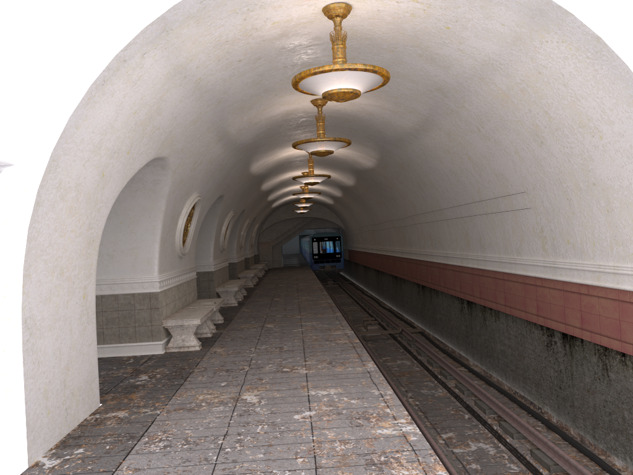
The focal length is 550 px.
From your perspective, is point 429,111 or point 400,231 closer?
point 429,111

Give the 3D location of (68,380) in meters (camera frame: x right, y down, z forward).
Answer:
(-2.31, 1.33, 5.11)

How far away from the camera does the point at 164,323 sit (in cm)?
869

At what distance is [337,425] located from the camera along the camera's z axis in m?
4.89

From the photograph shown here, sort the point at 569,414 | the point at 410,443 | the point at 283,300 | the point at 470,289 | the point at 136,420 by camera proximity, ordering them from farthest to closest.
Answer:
the point at 283,300, the point at 470,289, the point at 569,414, the point at 136,420, the point at 410,443

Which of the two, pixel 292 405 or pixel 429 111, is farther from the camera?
pixel 429 111

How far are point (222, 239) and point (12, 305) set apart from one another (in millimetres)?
9927

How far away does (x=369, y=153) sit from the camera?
13.3m

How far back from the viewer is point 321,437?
4605 millimetres

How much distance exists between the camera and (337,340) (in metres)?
8.96

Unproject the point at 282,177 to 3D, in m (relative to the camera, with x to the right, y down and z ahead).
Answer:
(-1.16, -2.07, 18.85)

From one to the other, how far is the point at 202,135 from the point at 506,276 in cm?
529

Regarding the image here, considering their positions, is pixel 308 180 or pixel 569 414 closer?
pixel 569 414

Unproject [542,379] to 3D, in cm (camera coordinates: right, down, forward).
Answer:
(331, 208, 803)

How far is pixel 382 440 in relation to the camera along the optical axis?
448cm

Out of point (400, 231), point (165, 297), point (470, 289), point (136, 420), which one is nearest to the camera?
point (136, 420)

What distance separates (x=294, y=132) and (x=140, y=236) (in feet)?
14.5

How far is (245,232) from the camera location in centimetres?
2276

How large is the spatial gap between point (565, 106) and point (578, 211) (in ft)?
4.62

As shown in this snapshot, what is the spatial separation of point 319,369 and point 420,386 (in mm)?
3759

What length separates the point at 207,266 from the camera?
1462cm

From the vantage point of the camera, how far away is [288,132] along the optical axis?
11.5 metres

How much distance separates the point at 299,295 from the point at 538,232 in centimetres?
998
